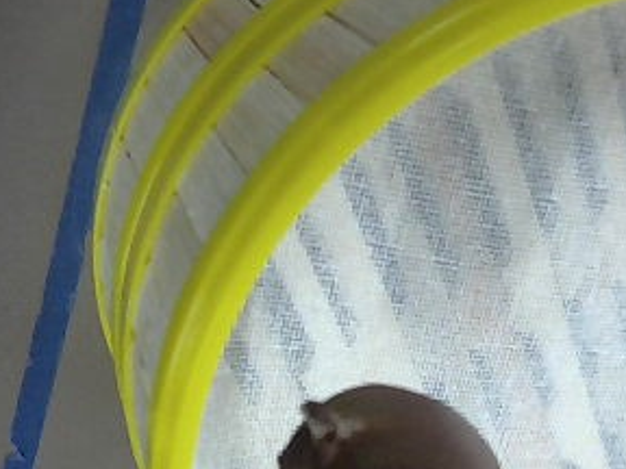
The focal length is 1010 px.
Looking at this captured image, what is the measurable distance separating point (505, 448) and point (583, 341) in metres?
0.04

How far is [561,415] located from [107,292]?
134 millimetres

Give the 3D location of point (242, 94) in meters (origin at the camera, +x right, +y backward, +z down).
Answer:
(-0.016, -0.224, -0.031)

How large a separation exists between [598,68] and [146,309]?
0.396 feet

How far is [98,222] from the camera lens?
11.76 inches

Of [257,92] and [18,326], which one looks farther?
[18,326]

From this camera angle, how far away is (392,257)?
24.5cm

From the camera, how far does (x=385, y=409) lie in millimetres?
140

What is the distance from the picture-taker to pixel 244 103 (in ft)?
0.72

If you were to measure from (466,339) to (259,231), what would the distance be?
0.09 m

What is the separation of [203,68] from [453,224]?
0.07m

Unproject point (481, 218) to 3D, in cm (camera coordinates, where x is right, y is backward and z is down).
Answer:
(4.2, -24.8, -0.4)

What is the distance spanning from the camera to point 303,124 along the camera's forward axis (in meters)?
0.20

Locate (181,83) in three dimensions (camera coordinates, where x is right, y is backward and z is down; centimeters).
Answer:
(-3.3, -25.7, -3.8)

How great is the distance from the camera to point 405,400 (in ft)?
0.47

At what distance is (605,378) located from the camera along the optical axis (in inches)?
11.13

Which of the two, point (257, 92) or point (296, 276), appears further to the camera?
point (296, 276)

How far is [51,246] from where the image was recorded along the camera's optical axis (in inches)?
12.17

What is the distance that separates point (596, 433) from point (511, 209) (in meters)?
0.08

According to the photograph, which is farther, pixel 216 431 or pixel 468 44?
pixel 216 431

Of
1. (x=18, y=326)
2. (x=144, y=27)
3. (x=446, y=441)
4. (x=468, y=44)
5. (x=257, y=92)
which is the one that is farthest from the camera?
(x=18, y=326)

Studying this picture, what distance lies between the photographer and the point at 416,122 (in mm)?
231

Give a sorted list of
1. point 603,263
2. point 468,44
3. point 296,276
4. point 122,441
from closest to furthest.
point 468,44, point 296,276, point 603,263, point 122,441
